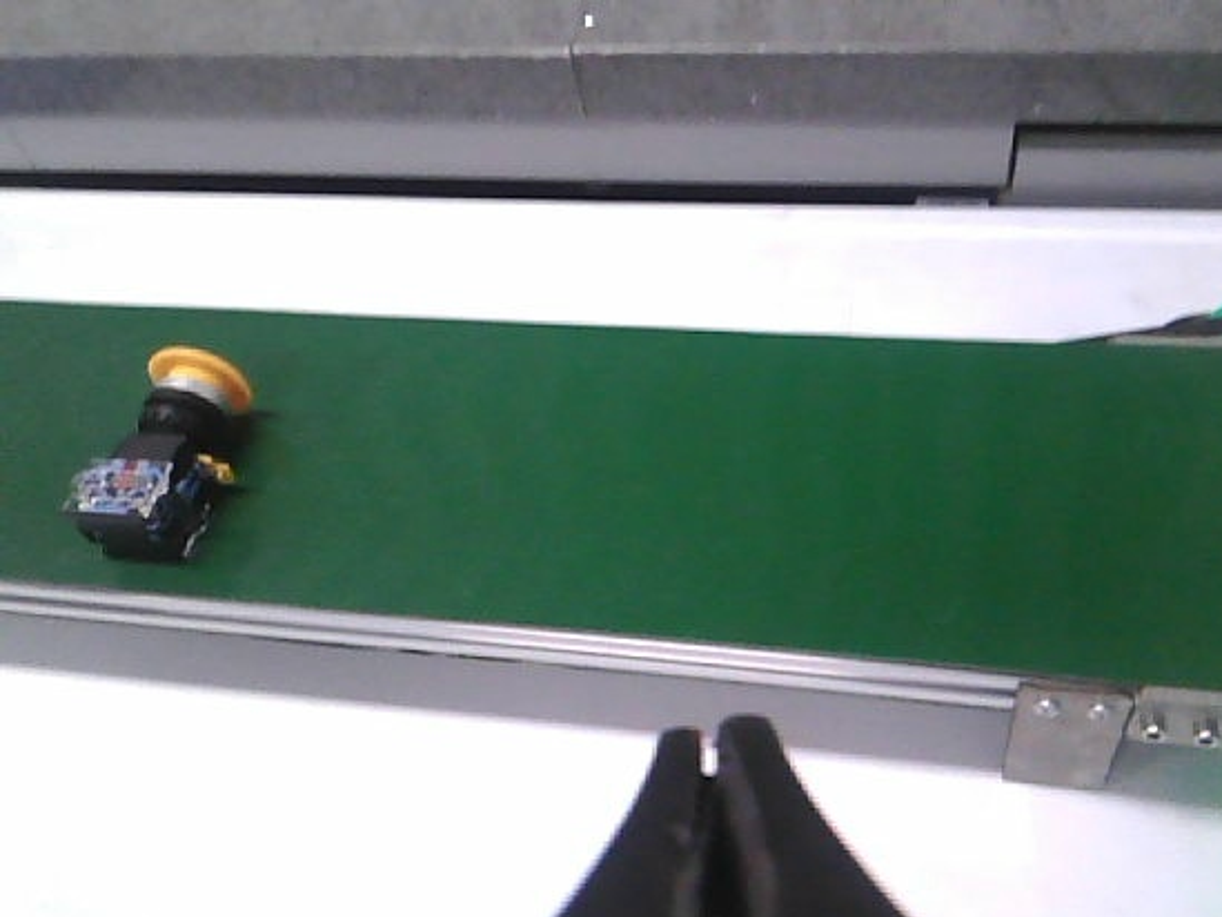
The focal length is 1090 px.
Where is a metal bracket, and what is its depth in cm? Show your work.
Pixel: (1065, 733)
Endpoints: (1010, 728), (1121, 740)
Span in pixels = sqrt((1121 - 1010)^2 + (740 - 728)^2) = 112 px
Physical span ≈ 3.4 cm
Distance from the camera = focal length * physical span / span in pixels = 1090 * 3.4 / 112 = 33.1 cm
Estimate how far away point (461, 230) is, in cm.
62.1
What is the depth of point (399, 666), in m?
0.448
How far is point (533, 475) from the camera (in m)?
0.411
